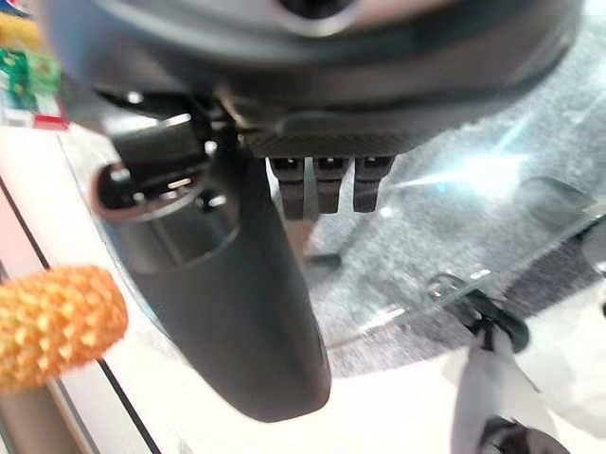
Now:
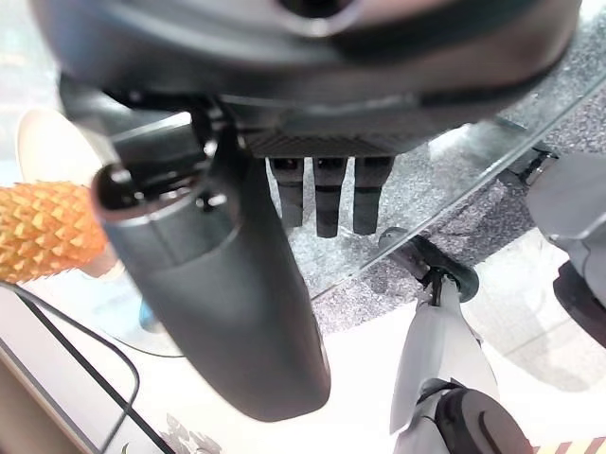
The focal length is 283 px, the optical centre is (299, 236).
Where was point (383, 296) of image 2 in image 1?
[426, 341]
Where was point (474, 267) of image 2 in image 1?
[526, 320]
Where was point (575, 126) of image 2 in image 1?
out of view
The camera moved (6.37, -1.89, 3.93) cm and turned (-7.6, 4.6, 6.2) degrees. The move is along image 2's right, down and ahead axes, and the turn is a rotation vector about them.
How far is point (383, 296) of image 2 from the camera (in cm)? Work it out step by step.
Match in image 1: (426, 341)
Lens distortion: small
Without the rotation = (426, 341) rotated by (7.6, -4.6, -6.2) degrees = (404, 286)
Parallax in x = 404 - 383 = 21 px
Pixels from centre = 404 - 299 = 105 px
Depth = (focal length · move right - pixels from centre · move ahead) / parallax = (283 · 6.37 - 105 · 3.93) / 21 = (1802.71 - 412.65) / 21 = 1390.06 / 21 = 66.2 cm
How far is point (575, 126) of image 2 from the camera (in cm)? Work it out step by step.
Match in image 1: out of view, so can't triangulate
Depth ≈ 49.0 cm
